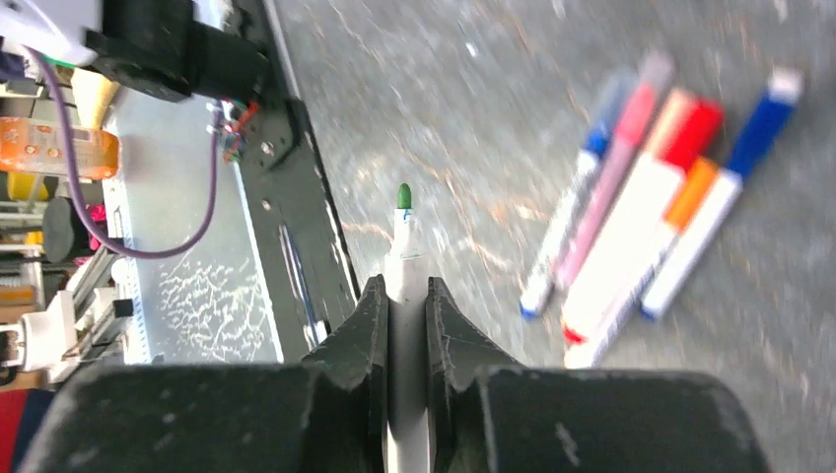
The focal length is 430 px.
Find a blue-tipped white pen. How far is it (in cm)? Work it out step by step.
Position in the image: (619, 84)
Edge pixels: (525, 317), (625, 69)
Span in the image = sqrt((625 - 525)**2 + (317 - 69)**2) = 267 px
True span ~ 13.7 cm
Distance = focal length * true span / span in the image = 430 * 13.7 / 267 = 22.1 cm
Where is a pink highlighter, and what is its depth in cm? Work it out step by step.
Position in the image: (657, 64)
Edge pixels: (562, 290), (664, 52)
Span in the image = sqrt((664 - 562)**2 + (290 - 52)**2) = 259 px
True span ~ 12.4 cm
Distance = focal length * true span / span in the image = 430 * 12.4 / 259 = 20.6 cm
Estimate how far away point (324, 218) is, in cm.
36.3
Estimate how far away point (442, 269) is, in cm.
28.3
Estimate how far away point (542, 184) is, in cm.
23.8
